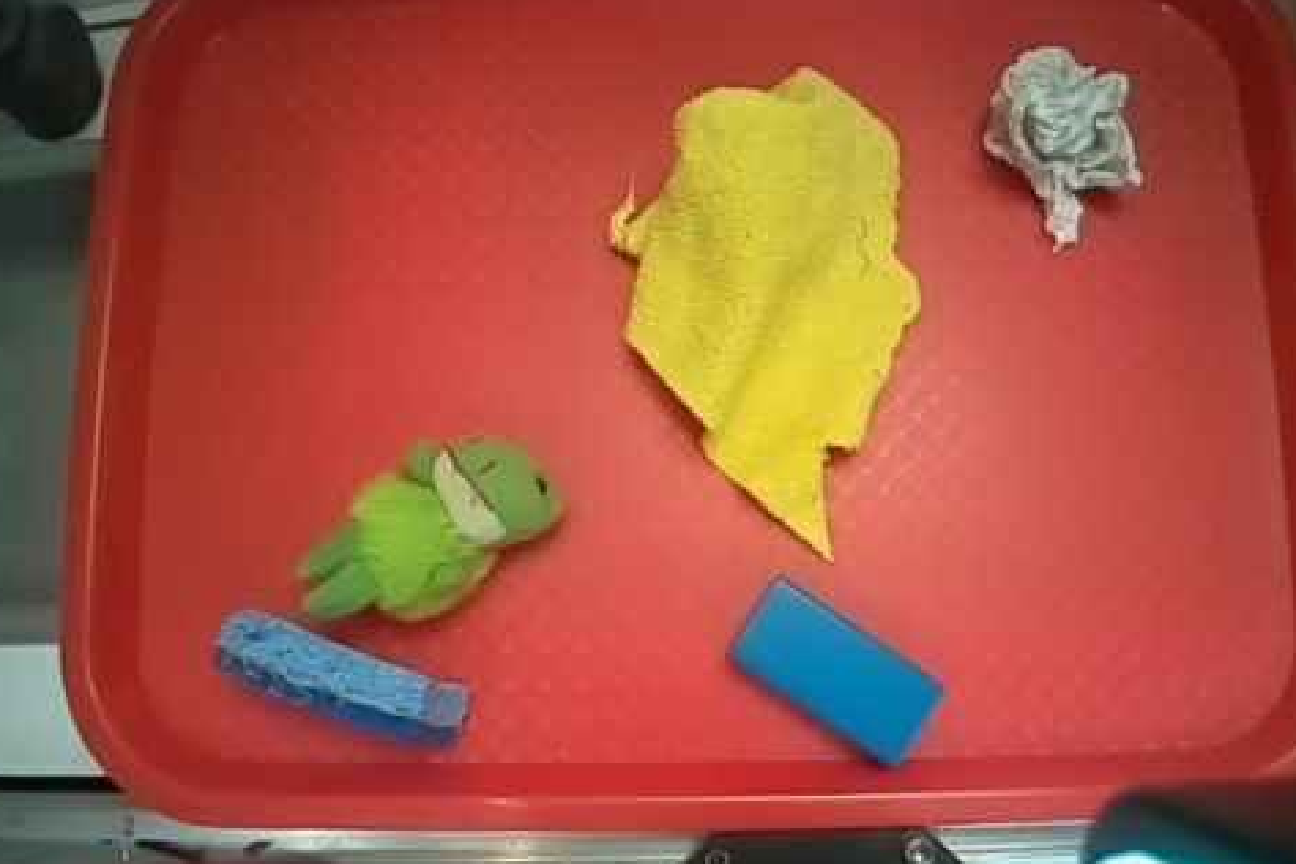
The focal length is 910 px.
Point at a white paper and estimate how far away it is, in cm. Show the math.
Pixel: (1064, 135)
Edges: (1018, 58), (1112, 189)
Span in pixels = √((1112 − 1018)² + (189 − 58)²) = 161 px
Physical span ≈ 5.4 cm
Distance from the camera = focal length × physical span / span in pixels = 910 × 5.4 / 161 = 30.5 cm
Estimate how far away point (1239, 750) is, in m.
0.29
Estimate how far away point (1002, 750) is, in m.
0.29
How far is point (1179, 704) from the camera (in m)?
0.29
